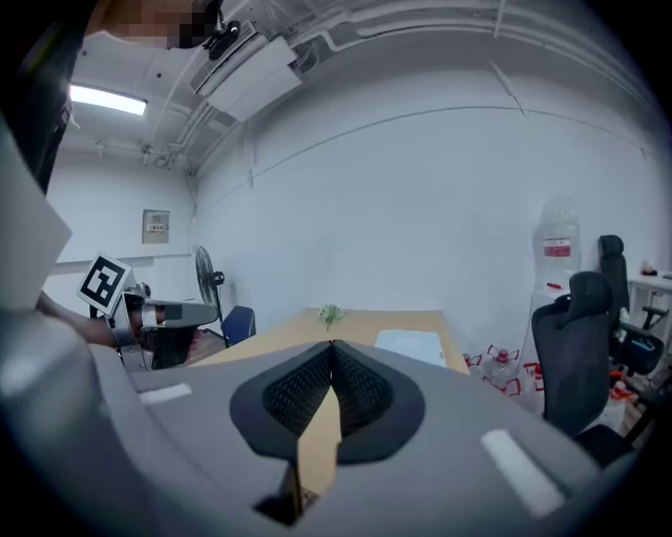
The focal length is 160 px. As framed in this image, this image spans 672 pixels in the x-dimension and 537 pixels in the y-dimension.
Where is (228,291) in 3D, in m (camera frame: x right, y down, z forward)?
(-1.468, 0.356, 1.987)

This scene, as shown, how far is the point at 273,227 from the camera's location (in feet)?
5.093

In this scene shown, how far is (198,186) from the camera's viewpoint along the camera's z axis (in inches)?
93.60

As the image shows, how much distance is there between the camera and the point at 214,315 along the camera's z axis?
19.8 centimetres

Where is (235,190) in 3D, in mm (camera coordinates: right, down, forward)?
(-1315, -1022, 1838)

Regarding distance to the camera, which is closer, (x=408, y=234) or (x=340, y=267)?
(x=408, y=234)

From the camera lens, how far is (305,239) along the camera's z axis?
1391mm

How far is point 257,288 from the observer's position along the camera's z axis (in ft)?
5.559

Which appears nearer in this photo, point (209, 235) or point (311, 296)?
point (311, 296)

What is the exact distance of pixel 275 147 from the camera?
154.2 cm

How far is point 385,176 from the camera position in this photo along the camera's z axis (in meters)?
1.074

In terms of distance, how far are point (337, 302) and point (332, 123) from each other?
168.5cm

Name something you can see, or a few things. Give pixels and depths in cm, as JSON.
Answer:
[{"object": "pale blue board", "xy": [410, 344], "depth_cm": 55.9}]

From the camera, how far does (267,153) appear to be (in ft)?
5.252

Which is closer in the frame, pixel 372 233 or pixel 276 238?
pixel 372 233

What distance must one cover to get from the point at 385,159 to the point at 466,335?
1.424 meters

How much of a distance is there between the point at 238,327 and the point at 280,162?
1697mm

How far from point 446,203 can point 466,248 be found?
1.071 ft
